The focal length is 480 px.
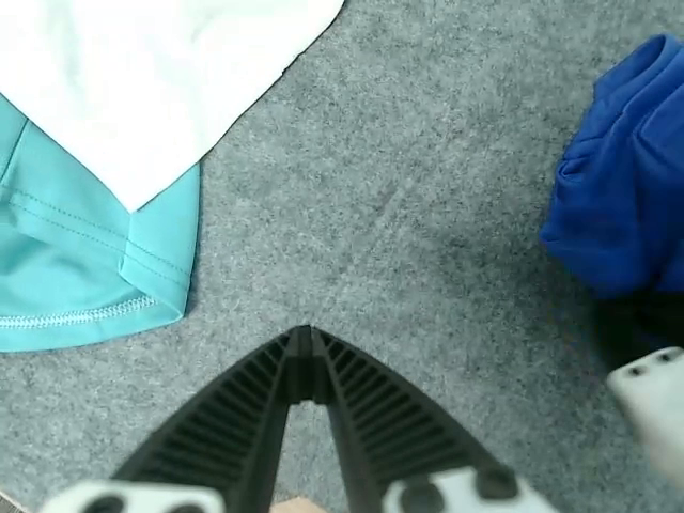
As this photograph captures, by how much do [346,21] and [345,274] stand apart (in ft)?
0.42

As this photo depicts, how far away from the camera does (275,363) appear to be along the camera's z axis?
0.376ft

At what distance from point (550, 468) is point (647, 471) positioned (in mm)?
53

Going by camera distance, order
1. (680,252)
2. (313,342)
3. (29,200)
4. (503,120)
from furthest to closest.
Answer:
(503,120)
(29,200)
(680,252)
(313,342)

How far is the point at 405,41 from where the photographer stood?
24.4 cm

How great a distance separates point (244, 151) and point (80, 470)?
0.603 ft

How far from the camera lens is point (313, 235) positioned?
0.809 feet

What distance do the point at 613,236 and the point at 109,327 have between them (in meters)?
0.24

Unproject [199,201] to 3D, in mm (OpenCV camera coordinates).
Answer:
(-71, -29, 244)

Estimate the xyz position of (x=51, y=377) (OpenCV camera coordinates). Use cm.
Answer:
(-14.7, 6.1, 24.7)

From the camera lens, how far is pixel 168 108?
0.23 meters

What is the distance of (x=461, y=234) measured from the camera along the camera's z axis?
0.25m

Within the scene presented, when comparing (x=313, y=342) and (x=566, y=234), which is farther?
(x=566, y=234)

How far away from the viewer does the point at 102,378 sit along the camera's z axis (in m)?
0.25

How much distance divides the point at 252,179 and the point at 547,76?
159mm

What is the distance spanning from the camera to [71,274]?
0.24 meters

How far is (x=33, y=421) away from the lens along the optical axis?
24.7cm

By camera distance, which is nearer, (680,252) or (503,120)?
(680,252)

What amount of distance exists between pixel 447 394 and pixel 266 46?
0.20 m

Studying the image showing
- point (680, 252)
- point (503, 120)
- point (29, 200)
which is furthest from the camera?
point (503, 120)

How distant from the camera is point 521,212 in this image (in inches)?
9.82

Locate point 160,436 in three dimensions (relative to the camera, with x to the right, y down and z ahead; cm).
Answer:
(-3.3, 3.3, 8.9)
